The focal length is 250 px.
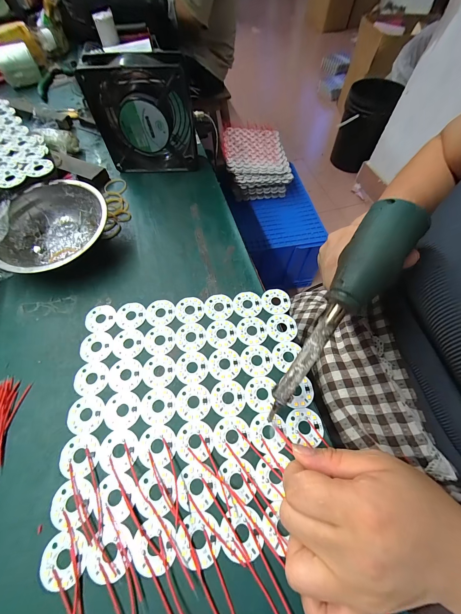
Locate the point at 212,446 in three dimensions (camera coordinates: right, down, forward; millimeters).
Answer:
(-15, 114, 204)

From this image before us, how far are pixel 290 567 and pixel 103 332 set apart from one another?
23.4 centimetres

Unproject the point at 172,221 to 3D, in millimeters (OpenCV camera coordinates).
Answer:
(-76, -112, 328)

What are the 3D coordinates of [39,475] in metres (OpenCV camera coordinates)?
(-0.150, 0.132, 0.195)

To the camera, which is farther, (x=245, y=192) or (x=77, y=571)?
(x=245, y=192)

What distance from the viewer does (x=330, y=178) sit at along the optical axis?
158.1cm

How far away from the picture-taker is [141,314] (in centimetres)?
26.1

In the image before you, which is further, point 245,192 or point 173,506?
point 245,192

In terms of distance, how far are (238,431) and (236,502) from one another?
0.048 metres

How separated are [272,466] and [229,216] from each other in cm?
28.0

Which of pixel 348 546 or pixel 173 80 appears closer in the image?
pixel 348 546

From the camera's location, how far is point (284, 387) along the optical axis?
0.183m

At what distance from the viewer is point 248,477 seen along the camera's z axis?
0.635 feet

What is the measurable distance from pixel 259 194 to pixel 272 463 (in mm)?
1023

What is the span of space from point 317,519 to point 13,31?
87.7 cm

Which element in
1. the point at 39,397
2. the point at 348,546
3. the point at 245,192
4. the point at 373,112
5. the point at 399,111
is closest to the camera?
the point at 348,546

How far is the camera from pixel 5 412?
0.214m

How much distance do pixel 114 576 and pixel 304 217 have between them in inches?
42.00

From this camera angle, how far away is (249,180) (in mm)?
948

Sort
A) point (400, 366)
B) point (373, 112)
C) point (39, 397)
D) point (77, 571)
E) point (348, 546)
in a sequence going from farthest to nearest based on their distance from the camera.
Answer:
point (373, 112) > point (400, 366) > point (39, 397) > point (77, 571) > point (348, 546)

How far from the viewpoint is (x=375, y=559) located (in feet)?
0.438

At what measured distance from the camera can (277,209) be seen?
3.417 ft

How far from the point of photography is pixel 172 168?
372 millimetres
